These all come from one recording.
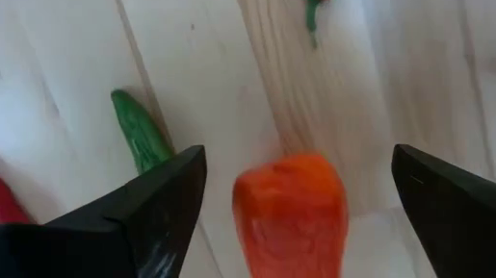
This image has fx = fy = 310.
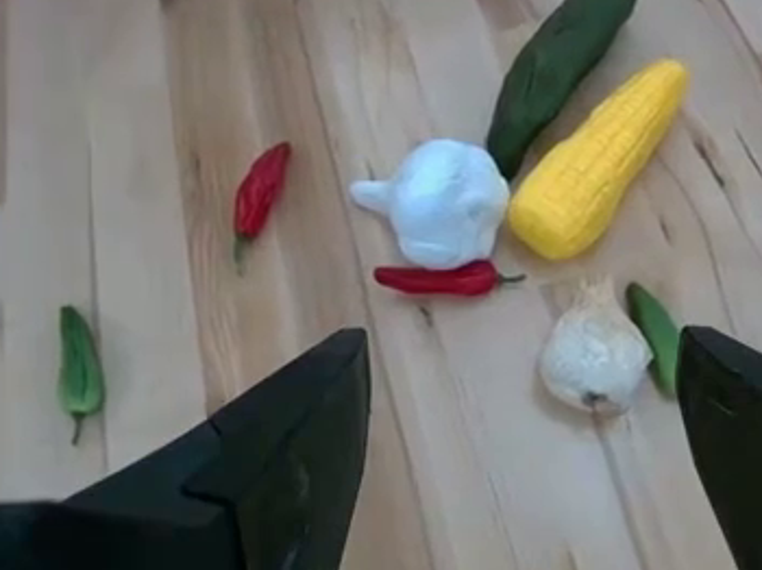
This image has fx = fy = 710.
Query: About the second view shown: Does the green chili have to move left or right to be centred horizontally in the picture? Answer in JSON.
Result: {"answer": "right"}
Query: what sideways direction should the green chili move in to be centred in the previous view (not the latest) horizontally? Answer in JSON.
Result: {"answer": "right"}
